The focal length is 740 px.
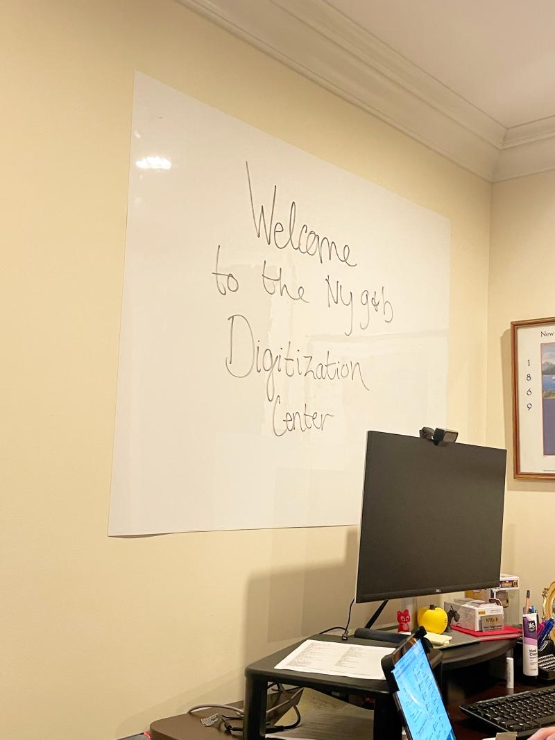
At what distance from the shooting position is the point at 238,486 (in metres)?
1.68

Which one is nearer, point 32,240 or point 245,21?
point 32,240

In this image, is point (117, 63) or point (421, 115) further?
point (421, 115)

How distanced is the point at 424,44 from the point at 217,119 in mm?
696

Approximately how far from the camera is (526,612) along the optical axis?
2.02m

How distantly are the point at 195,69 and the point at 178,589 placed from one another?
1138 mm

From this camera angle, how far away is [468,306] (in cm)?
250

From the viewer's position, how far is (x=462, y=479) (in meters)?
1.94

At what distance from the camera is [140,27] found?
1544 mm

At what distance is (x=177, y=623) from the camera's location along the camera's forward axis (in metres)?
1.54

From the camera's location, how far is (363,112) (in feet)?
6.93

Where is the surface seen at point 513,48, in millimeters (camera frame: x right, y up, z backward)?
(644, 878, -2012)

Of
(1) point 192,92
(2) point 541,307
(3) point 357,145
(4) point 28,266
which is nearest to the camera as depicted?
(4) point 28,266

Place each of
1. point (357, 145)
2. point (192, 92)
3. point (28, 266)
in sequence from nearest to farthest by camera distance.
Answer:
point (28, 266), point (192, 92), point (357, 145)

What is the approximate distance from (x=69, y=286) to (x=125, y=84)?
0.45 m

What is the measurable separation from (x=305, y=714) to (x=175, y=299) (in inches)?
34.2

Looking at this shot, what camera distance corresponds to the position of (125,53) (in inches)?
59.5

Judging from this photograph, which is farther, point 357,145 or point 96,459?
point 357,145

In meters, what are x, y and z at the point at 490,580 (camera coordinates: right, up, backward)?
(0.58, -0.58, -2.03)

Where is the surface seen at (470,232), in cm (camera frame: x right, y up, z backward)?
(66, 47, -253)

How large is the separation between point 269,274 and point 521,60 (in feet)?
3.25

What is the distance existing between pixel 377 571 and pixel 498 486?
59 centimetres

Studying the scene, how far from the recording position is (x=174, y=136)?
1.59 meters
